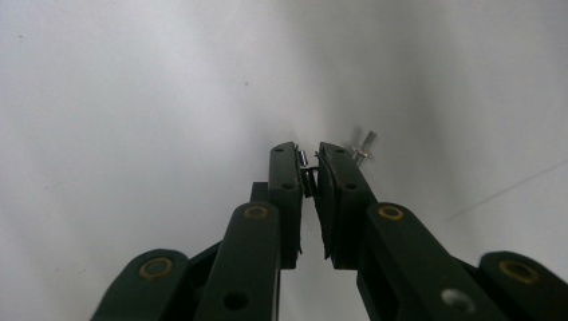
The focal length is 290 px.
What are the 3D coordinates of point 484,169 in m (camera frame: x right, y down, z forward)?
(0.087, 0.004, 0.126)

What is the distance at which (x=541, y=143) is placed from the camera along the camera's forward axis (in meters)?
0.125

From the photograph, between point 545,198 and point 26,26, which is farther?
point 545,198

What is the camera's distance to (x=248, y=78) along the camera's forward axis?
11.5 cm

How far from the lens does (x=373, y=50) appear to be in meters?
0.117

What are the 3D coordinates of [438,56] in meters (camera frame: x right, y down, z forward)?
(0.063, -0.042, 0.118)

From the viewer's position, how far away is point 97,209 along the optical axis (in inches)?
4.67

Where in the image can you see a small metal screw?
(304, 163)

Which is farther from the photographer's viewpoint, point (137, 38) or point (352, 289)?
point (352, 289)

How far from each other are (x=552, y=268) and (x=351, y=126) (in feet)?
0.381

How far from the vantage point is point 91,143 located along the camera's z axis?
0.377 ft

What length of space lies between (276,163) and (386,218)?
0.114 feet

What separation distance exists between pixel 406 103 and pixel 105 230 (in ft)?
0.445

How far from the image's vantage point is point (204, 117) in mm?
116

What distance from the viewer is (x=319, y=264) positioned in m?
0.128

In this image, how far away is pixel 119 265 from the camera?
0.403 ft

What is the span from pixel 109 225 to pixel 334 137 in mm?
100
